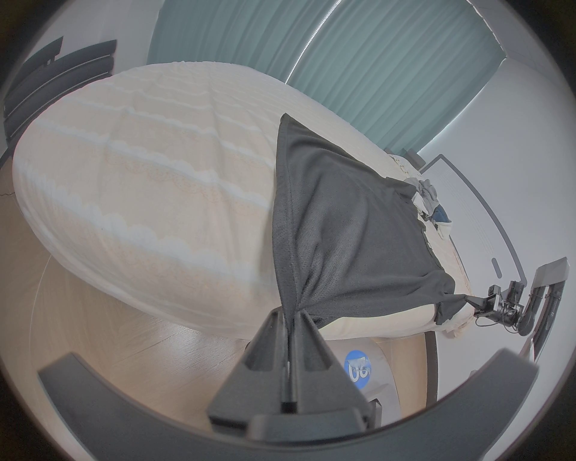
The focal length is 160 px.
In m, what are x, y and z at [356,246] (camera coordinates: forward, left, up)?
(0.192, -0.090, -0.021)

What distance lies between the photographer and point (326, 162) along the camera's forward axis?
11.31 inches

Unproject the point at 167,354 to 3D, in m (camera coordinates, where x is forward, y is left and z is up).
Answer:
(0.292, 0.333, -0.346)

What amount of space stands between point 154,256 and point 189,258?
28 mm

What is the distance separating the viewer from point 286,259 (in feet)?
0.38

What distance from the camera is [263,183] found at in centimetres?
17.6

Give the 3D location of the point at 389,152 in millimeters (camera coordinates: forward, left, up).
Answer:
(1546, -1233, 940)

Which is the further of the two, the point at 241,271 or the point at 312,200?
the point at 312,200

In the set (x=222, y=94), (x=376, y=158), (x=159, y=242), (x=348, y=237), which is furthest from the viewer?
(x=376, y=158)

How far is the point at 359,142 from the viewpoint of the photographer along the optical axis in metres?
0.74

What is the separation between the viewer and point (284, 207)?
0.15 metres

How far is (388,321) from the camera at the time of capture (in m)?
0.20

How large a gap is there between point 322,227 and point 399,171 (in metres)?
1.28

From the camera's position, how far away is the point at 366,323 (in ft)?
0.60

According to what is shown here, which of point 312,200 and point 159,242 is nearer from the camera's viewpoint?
point 159,242

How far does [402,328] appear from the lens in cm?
24.6

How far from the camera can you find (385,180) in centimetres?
45.8

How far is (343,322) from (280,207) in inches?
5.95

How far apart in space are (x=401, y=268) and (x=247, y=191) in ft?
0.91

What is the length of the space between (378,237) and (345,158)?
21.6cm

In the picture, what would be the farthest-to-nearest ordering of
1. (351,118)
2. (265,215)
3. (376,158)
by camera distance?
(351,118) → (376,158) → (265,215)
